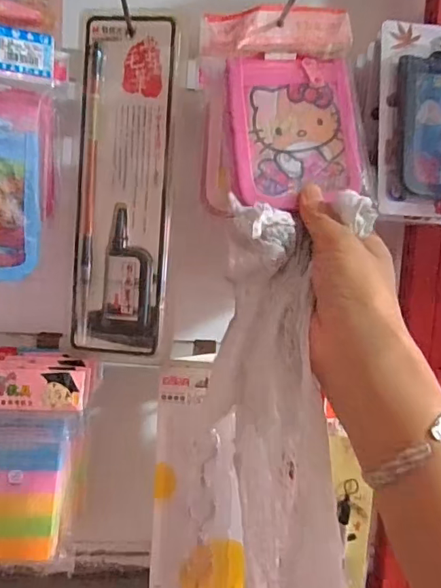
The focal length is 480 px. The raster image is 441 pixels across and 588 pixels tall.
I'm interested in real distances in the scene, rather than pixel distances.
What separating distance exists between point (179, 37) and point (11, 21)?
17.1 centimetres

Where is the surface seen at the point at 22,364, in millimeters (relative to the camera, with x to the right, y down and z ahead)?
(-183, 65, 446)

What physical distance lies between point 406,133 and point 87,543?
0.579 metres

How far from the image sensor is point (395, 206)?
1.230ft

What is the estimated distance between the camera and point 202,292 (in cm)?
44.7

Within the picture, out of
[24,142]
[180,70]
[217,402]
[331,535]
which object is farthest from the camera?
[180,70]

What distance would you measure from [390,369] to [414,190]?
0.179 m

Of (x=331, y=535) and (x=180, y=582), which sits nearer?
(x=331, y=535)

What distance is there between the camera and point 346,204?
298 mm

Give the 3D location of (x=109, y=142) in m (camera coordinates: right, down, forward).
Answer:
(-0.094, -0.129, 0.407)

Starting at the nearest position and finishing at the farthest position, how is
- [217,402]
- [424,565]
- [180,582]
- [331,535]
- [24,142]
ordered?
[424,565] → [331,535] → [217,402] → [24,142] → [180,582]

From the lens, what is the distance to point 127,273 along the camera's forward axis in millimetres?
406

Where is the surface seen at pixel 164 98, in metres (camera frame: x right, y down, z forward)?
(-0.047, -0.164, 0.400)

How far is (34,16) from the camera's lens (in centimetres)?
45.0

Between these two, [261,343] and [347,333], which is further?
[261,343]

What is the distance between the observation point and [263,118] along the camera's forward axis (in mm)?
328

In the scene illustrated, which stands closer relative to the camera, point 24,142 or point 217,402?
point 217,402

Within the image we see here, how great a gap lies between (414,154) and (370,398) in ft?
0.674

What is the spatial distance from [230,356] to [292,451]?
7.2 cm

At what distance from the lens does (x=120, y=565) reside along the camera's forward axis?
24.05 inches

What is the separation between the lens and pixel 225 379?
12.18 inches

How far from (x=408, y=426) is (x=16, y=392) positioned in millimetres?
320

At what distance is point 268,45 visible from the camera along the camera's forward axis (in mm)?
334
